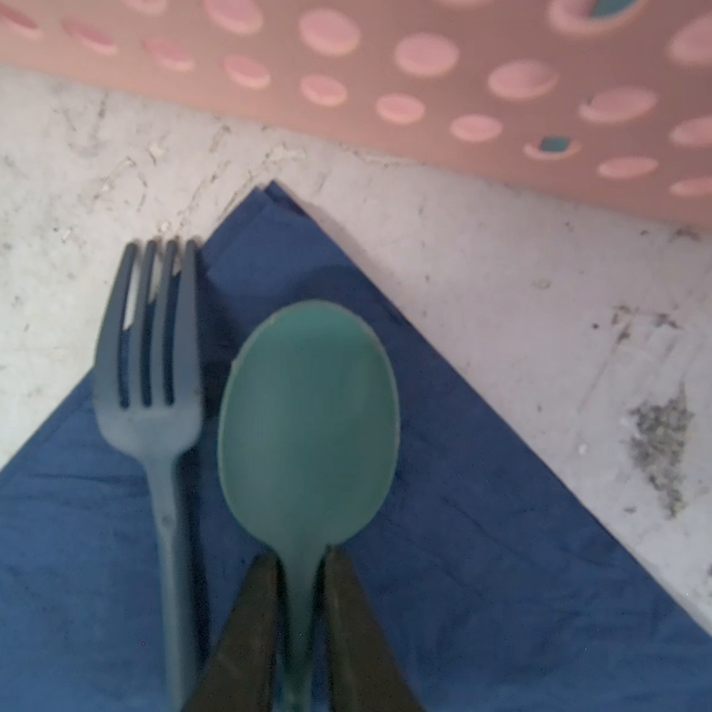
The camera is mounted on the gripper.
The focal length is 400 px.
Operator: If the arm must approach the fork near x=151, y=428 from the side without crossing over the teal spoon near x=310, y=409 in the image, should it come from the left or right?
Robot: left
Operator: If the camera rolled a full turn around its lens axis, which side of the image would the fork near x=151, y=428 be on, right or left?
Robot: left
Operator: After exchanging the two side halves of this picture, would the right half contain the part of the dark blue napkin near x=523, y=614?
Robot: no
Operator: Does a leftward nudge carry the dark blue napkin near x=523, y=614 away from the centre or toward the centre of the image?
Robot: toward the centre
